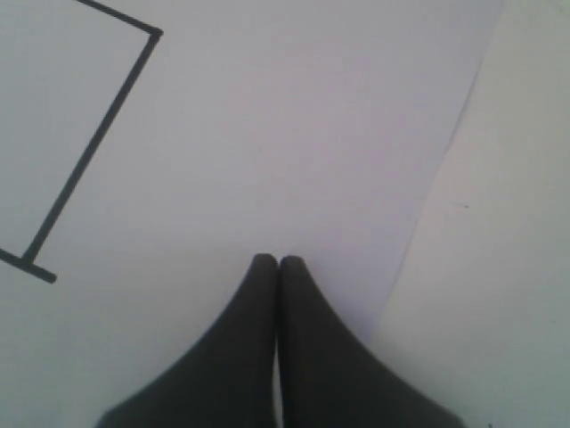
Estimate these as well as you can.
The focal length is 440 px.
In tool coordinates, the vertical delta from the gripper's pointing axis to the white paper sheet @ [312, 134] is 4.1cm up.
